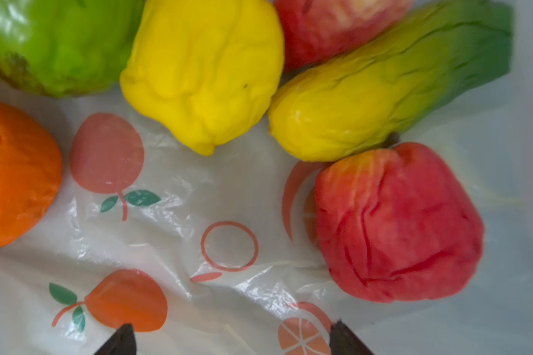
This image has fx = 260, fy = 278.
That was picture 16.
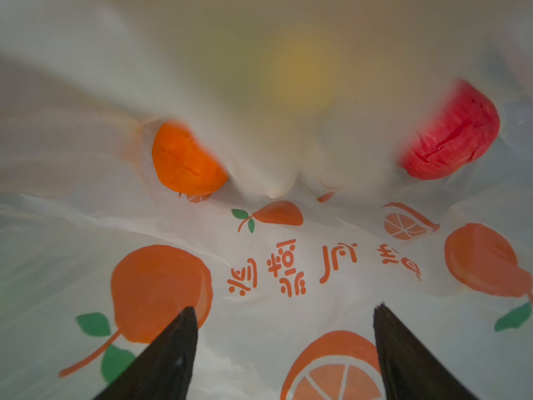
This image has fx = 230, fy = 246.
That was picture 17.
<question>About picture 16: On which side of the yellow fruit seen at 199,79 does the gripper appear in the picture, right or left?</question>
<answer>Right.</answer>
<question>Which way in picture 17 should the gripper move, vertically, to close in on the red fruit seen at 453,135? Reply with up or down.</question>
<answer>Up.</answer>
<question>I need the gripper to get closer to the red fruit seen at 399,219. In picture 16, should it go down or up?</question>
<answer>Up.</answer>
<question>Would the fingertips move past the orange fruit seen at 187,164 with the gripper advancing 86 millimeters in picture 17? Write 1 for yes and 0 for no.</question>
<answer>0</answer>
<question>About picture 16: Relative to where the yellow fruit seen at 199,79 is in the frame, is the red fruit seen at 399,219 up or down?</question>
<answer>Down.</answer>
